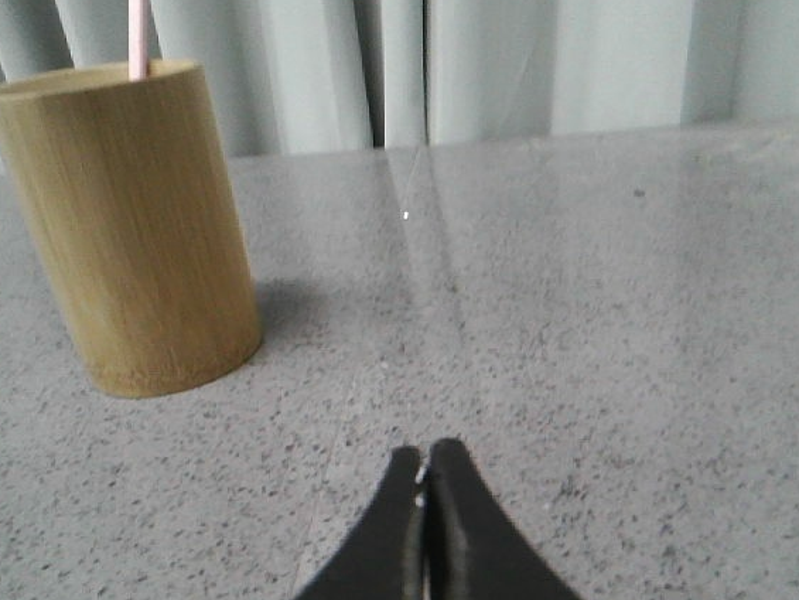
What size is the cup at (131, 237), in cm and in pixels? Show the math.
Real span ~ 14.5 cm
Edges: (89, 68), (169, 390)
Apparent span = sqrt((169 - 89)**2 + (390 - 68)**2) = 332 px
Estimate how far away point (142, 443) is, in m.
0.27
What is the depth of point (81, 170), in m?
0.25
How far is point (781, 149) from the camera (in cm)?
54.7
